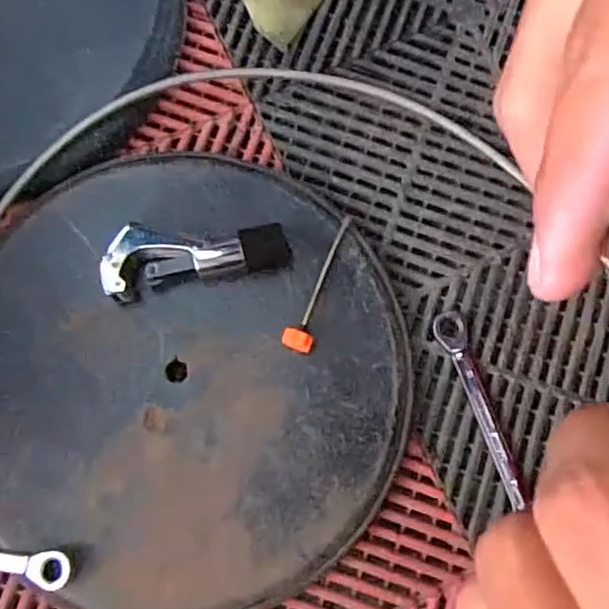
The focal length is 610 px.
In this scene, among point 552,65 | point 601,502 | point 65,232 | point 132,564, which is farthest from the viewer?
point 65,232

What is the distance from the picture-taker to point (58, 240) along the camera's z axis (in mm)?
450

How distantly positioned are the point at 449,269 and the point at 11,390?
13.19 inches

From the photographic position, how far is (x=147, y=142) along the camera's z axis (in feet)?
1.605

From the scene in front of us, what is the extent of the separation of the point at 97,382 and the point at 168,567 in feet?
0.439

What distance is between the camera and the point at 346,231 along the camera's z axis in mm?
459

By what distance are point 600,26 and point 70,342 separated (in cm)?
40.8

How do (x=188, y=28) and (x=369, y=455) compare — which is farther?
(x=188, y=28)

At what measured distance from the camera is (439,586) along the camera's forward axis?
433 mm

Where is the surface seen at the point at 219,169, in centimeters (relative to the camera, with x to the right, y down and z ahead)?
(-6.4, -10.2, 46.0)

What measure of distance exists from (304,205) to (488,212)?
15.1 cm

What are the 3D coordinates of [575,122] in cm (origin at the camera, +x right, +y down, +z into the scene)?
(4.7, -3.2, 10.5)

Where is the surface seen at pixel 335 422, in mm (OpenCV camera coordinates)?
(22, 83, 429)

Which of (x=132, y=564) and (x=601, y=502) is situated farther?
(x=132, y=564)

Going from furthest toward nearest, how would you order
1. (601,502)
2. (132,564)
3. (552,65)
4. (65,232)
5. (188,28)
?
(188,28) → (65,232) → (132,564) → (552,65) → (601,502)

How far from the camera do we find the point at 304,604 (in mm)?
428

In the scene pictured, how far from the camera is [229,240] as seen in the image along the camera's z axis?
432mm

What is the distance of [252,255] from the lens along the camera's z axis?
1.451ft

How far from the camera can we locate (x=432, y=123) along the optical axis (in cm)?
49.7

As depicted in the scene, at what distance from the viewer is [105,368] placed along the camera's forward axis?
17.08 inches

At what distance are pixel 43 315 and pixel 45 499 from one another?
127mm

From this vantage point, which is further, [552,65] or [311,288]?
[311,288]

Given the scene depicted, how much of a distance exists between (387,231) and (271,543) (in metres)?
0.247
